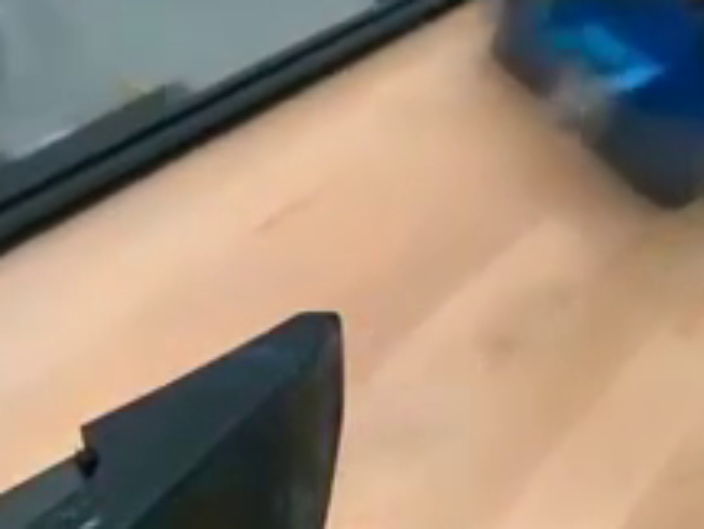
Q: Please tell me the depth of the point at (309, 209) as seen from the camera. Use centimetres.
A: 58 centimetres
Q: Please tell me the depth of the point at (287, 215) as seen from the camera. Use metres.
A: 0.58 metres
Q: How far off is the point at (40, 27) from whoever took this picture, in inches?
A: 75 inches
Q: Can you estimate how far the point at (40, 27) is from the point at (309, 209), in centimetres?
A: 147 centimetres
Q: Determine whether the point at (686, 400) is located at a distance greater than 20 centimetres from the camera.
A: yes
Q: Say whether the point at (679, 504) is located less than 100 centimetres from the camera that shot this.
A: yes
